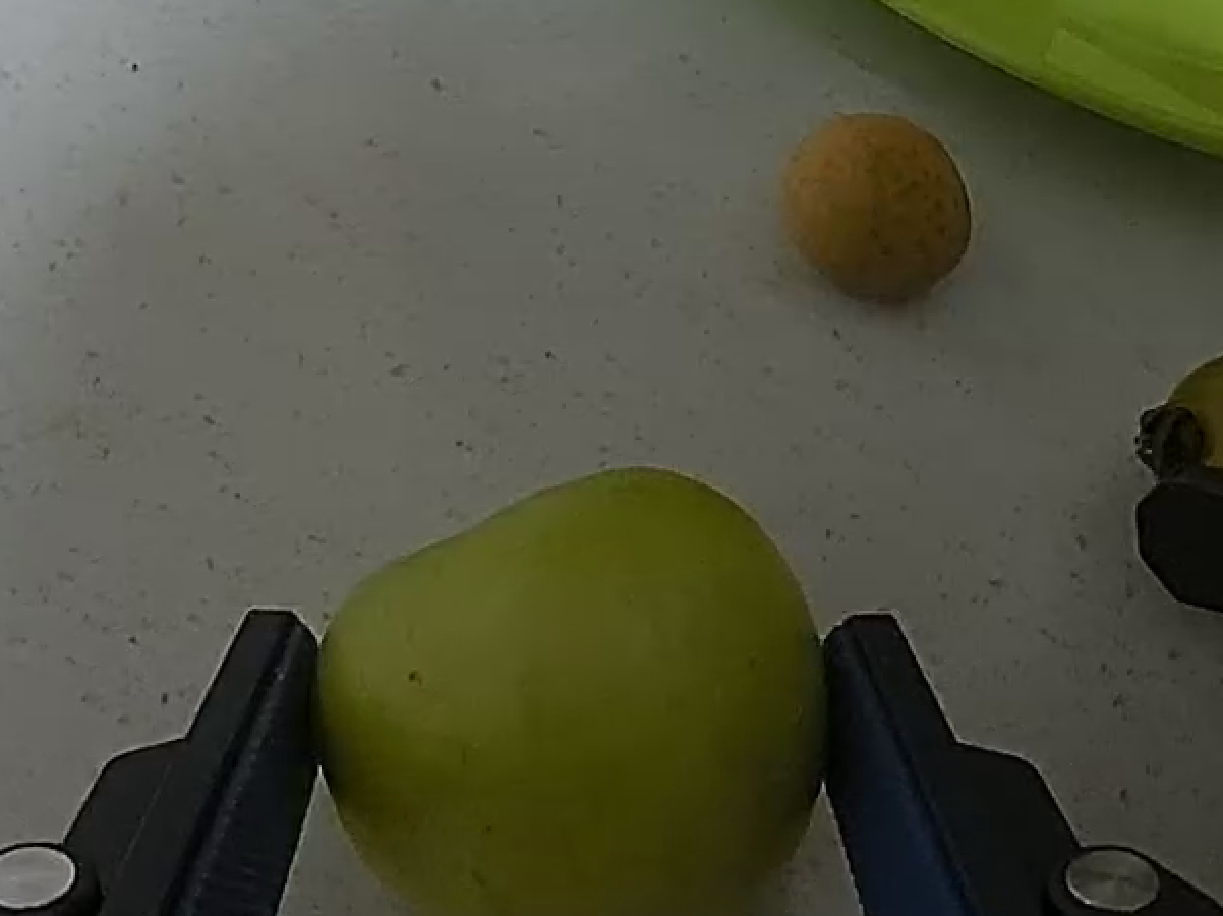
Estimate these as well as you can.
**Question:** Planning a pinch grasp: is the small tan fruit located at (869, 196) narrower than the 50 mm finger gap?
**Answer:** yep

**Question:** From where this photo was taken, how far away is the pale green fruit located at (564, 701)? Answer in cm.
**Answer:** 9.5 cm or so.

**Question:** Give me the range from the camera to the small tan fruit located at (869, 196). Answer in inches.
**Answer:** Maybe 6.7 in.

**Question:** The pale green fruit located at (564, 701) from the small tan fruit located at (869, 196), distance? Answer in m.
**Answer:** They're about 0.097 m apart.

